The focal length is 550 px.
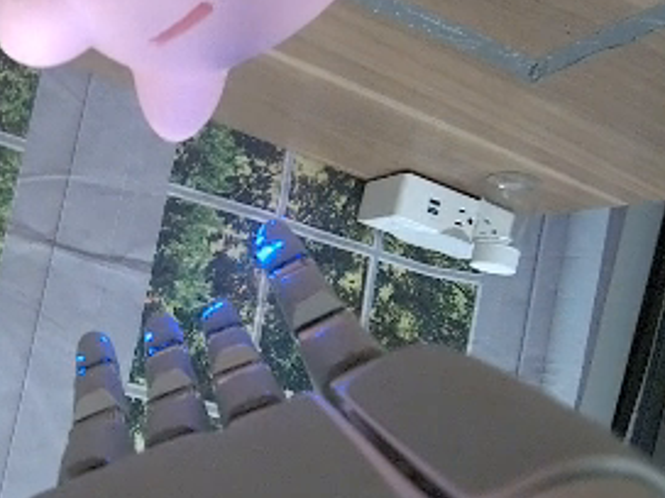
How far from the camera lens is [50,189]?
0.488m

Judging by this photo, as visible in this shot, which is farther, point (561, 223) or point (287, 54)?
point (561, 223)

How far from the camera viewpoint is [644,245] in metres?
1.853

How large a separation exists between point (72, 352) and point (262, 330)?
20.1 centimetres

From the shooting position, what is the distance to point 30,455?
0.458 meters

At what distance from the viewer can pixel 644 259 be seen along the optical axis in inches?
72.83

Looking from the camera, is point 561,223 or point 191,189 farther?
point 561,223

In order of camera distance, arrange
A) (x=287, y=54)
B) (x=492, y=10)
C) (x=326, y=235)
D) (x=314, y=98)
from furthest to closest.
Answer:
(x=326, y=235), (x=314, y=98), (x=287, y=54), (x=492, y=10)

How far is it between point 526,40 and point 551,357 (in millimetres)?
414

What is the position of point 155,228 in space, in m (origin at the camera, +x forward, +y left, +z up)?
(0.537, 0.179, 0.021)

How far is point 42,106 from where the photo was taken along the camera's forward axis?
491mm

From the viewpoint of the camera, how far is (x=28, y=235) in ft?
1.555

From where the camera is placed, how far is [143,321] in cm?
52.2

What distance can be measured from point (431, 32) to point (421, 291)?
0.352 meters

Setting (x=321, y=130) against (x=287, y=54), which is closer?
(x=287, y=54)

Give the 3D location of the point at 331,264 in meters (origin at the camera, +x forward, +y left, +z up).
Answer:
(0.636, 0.008, -0.017)

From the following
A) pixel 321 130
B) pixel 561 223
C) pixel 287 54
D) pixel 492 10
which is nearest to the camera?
pixel 492 10

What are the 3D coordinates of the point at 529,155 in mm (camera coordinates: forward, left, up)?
(527, -145, 67)

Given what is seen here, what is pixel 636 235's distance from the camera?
1.843m

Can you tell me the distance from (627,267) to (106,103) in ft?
5.343

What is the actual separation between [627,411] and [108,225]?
1.620 meters

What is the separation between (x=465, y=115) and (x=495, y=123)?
0.85 inches

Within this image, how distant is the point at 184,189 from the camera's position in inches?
21.93
